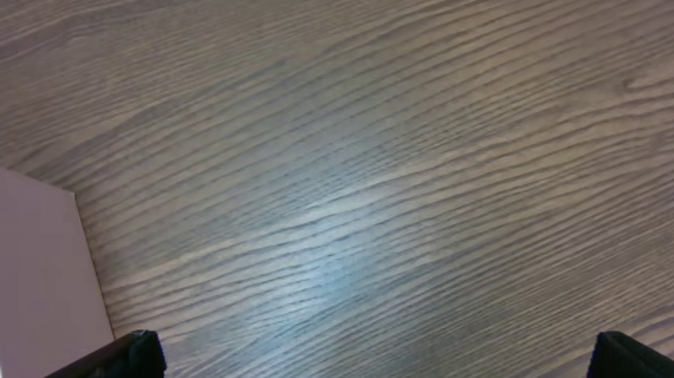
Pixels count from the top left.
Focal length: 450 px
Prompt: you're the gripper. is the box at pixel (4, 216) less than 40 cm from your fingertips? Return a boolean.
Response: true

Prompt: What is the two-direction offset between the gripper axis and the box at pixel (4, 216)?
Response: left: 20.4 cm, then down: 4.4 cm

